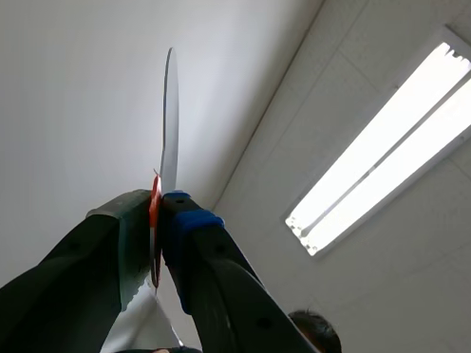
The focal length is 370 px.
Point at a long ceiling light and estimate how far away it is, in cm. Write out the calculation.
Position in the image: (386, 150)
Endpoints: (366, 126), (409, 175)
Size in pixels = √((409 - 366)² + (175 - 126)²) = 65 px
True size ≈ 26.5 cm
Distance = focal length × true size / size in pixels = 370 × 26.5 / 65 = 150.8 cm
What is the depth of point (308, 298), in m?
2.201
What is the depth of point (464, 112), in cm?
127.0
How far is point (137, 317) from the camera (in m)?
2.831
